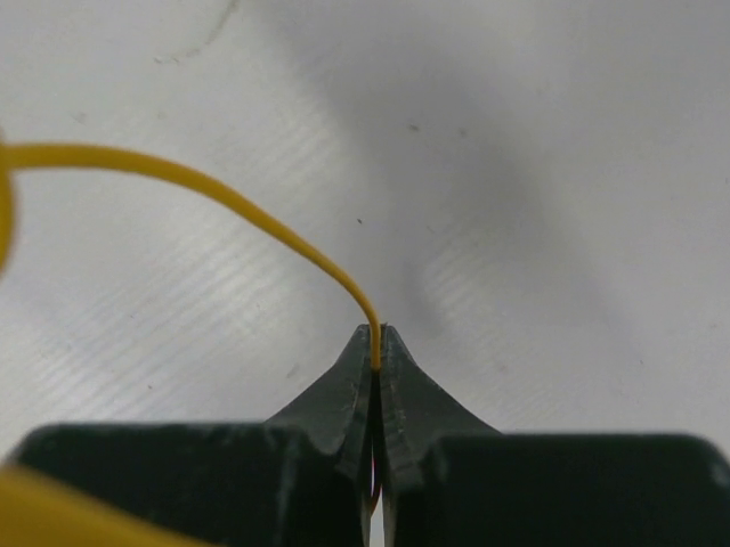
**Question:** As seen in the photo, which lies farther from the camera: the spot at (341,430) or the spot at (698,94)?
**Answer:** the spot at (698,94)

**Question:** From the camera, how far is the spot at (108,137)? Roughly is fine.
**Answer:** approx. 0.17 meters

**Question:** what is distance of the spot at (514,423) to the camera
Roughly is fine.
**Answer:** approx. 0.20 meters

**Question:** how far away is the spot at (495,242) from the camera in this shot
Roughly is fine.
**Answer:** approx. 0.18 meters

